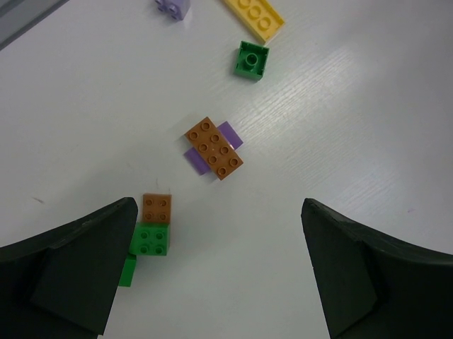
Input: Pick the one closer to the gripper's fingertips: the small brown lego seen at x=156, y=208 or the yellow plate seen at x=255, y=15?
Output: small brown lego
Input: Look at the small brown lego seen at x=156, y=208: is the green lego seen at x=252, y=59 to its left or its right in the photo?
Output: right
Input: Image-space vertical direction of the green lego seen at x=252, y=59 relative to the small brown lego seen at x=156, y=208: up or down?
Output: up
